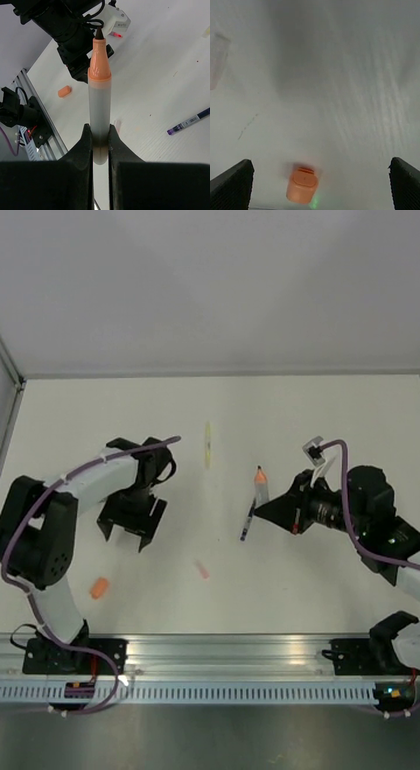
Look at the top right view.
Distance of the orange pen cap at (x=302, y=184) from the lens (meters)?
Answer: approx. 0.231 m
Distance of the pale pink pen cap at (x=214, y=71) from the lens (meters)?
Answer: approx. 0.161 m
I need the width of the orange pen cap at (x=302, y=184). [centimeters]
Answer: approx. 2.2 cm
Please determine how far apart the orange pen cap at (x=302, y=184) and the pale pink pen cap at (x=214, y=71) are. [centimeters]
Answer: approx. 11.2 cm
